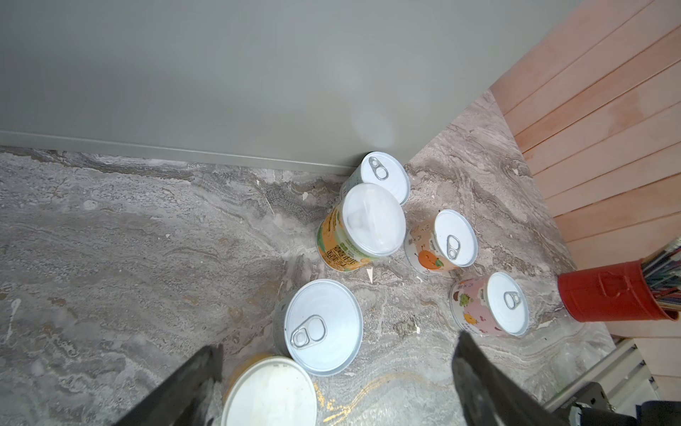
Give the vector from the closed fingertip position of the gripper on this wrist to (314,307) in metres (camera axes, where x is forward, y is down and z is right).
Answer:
(0.121, 0.024, -0.017)

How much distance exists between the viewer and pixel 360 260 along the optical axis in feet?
0.84

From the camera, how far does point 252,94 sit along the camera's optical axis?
8.32 inches

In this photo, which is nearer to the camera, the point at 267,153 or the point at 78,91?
the point at 78,91

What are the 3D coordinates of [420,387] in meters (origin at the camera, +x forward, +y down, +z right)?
(0.293, 0.193, 0.106)

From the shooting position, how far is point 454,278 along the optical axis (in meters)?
0.38

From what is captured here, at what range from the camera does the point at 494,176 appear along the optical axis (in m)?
0.53

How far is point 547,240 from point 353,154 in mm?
507

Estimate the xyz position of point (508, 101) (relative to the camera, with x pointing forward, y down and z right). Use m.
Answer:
(0.715, -0.330, 0.523)

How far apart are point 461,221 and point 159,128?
37.5 cm

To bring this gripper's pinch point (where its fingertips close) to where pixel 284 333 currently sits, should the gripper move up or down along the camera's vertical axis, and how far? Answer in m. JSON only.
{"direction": "down", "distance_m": 0.038}

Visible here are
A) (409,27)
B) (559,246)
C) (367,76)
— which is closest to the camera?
(409,27)

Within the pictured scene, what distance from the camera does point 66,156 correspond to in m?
0.23

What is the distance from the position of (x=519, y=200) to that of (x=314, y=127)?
52.6cm

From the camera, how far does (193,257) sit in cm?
24.6

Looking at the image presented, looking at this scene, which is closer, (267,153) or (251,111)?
(251,111)

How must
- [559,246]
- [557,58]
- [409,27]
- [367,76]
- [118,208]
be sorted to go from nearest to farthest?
1. [409,27]
2. [367,76]
3. [118,208]
4. [559,246]
5. [557,58]

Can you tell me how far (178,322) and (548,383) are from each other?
535mm

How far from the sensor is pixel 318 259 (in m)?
0.30

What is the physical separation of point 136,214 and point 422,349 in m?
0.36

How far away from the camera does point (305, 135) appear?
27.1cm

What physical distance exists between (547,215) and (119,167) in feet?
2.62

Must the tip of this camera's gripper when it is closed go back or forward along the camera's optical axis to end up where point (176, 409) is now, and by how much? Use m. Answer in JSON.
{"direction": "back", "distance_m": 0.022}

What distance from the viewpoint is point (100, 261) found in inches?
8.51

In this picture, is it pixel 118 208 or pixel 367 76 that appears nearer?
pixel 367 76

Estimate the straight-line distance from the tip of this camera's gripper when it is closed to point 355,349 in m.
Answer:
0.14

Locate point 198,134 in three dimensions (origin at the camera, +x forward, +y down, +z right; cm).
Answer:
(24.4, -8.1, -13.8)
